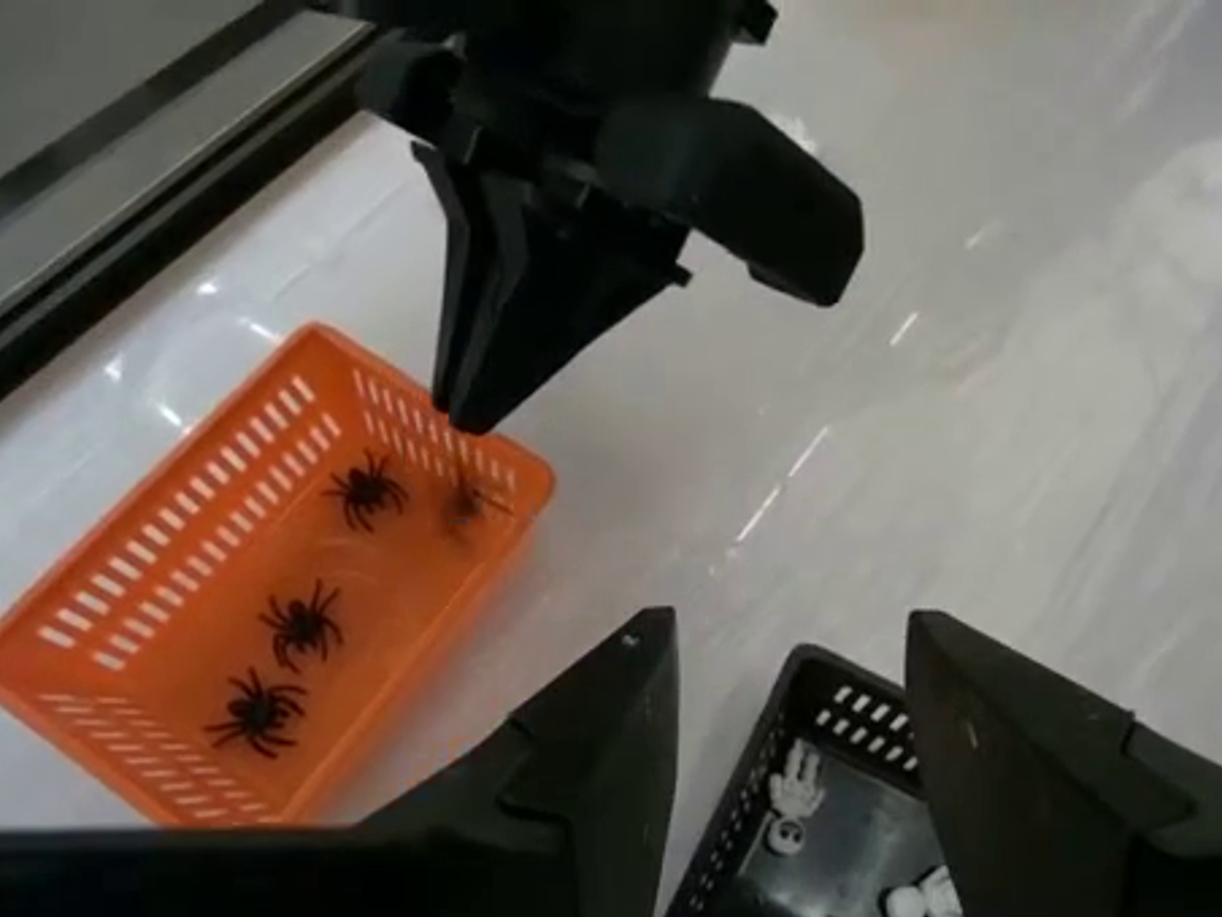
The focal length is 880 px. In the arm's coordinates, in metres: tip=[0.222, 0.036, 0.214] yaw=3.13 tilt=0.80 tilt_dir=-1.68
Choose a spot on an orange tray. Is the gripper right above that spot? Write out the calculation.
Orange tray: pixel (117, 658)
Going straight down, the gripper lands at: (685, 816)
Gap right in the picture ≈ -0.199 m
Gap up in the picture ≈ 0.048 m
Picture right, in the arm's axes = (cos(yaw), sin(yaw)) = (cos(3.13), sin(3.13)) = (-1.000, 0.012)
Picture up, in the arm's axes = (-sin(yaw), cos(yaw)) = (-0.012, -1.000)
Move = gap right × picture right + gap up × picture up = -0.199 × (-1.000, 0.012) + 0.048 × (-0.012, -1.000) = (0.198, -0.050) m
Goal = tip + move = (0.222, 0.036) + (0.198, -0.050) = (0.420, -0.014) m
Distance to move = √(0.198² + (-0.050)²) = 0.204 m
Lined up (within 0.02 m)? 0.204 ≥ 0.02, so no
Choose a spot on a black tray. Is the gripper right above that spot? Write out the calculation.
Black tray: pixel (752, 907)
Going straight down, the gripper lands at: (685, 816)
Gap right in the picture ≈ 0.022 m
Gap up in the picture ≈ -0.029 m
Picture right, in the arm's axes = (cos(yaw), sin(yaw)) = (cos(3.13), sin(3.13)) = (-1.000, 0.012)
Picture up, in the arm's axes = (-sin(yaw), cos(yaw)) = (-0.012, -1.000)
Move = gap right × picture right + gap up × picture up = 0.022 × (-1.000, 0.012) + (-0.029) × (-0.012, -1.000) = (-0.022, 0.029) m
Goal = tip + move = (0.222, 0.036) + (-0.022, 0.029) = (0.200, 0.065) m
Distance to move = √((-0.022)² + 0.029²) = 0.036 m
Lined up (within 0.02 m)? 0.036 ≥ 0.02, so no
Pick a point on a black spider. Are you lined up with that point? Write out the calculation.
Black spider: pixel (260, 712)
Going straight down, the gripper lands at: (685, 816)
Gap right in the picture ≈ -0.150 m
Gap up in the picture ≈ 0.032 m
Picture right, in the arm's axes = (cos(yaw), sin(yaw)) = (cos(3.13), sin(3.13)) = (-1.000, 0.012)
Picture up, in the arm's axes = (-sin(yaw), cos(yaw)) = (-0.012, -1.000)
Move = gap right × picture right + gap up × picture up = -0.150 × (-1.000, 0.012) + 0.032 × (-0.012, -1.000) = (0.150, -0.034) m
Goal = tip + move = (0.222, 0.036) + (0.150, -0.034) = (0.372, 0.002) m
Distance to move = √(0.150² + (-0.034)²) = 0.154 m
Lined up (within 0.02 m)? 0.154 ≥ 0.02, so no
